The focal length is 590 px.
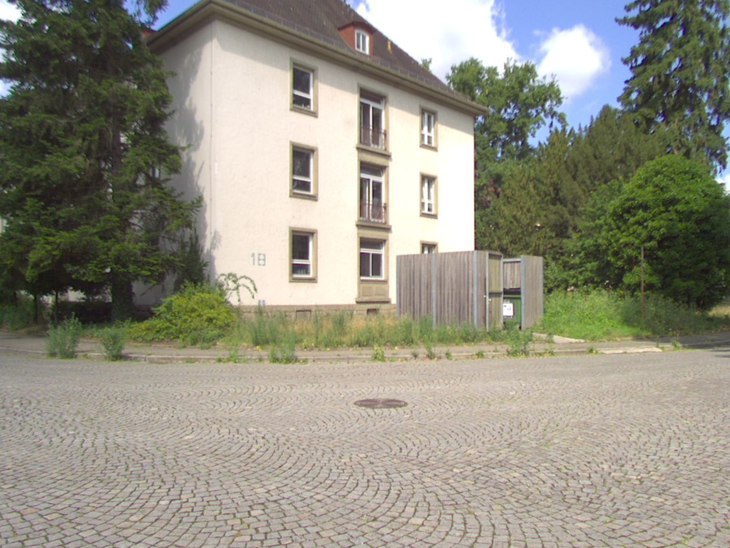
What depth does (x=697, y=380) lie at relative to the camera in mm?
9779

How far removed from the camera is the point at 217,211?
22.2 m

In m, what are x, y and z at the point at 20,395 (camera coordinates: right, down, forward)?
(-5.09, 1.74, 8.79)

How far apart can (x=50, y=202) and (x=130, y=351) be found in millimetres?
6425

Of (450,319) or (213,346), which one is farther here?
(450,319)

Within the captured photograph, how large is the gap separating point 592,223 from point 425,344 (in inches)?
777

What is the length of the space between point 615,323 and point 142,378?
14.8 metres

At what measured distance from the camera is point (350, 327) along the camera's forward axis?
57.2 feet

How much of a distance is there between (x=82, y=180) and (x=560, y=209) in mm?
24231

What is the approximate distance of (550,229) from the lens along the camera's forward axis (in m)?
34.5

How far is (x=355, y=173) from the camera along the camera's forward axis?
27.2 m

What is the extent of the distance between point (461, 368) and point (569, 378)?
8.07 feet

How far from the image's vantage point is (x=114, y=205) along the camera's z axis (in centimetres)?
1999

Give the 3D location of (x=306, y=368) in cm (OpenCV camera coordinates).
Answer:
(-126, 200, 1274)

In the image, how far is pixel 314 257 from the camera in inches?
1001

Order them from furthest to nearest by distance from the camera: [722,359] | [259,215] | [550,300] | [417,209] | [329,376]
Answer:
[417,209] > [259,215] > [550,300] > [722,359] > [329,376]

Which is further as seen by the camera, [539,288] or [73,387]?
[539,288]

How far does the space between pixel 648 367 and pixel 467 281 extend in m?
6.89

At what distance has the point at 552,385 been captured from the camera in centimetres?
944

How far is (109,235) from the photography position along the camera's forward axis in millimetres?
18763

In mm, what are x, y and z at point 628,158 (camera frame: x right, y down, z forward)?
(13867, -5883, 30616)

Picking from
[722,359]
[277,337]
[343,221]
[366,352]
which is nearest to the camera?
[722,359]

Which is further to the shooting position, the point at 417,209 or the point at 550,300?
the point at 417,209
